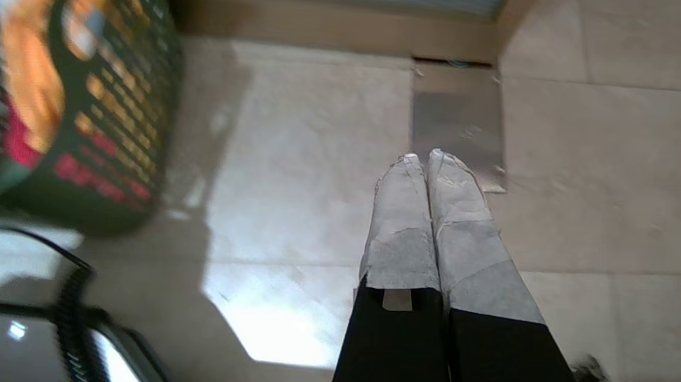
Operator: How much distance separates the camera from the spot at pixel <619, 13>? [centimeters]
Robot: It's 80.0 centimeters away.
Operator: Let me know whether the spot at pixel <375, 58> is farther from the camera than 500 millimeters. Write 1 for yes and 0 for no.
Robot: 1
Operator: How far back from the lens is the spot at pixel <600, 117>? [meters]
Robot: The depth is 0.749 meters.
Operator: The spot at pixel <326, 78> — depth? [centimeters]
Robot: 76.9 centimeters from the camera.
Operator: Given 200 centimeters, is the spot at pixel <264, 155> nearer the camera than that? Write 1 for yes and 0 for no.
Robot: 1
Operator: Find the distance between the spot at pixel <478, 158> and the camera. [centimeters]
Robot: Roughly 73.0 centimeters from the viewpoint.
